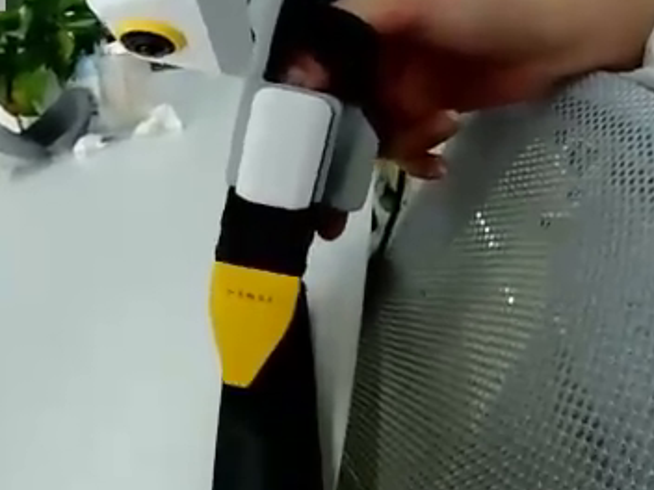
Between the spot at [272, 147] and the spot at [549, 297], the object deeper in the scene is the spot at [549, 297].
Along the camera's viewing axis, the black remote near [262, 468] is 108 millimeters out.
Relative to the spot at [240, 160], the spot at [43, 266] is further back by 132 millimeters.
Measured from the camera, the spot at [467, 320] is 155 millimeters away.
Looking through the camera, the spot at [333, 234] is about 143 millimeters away.
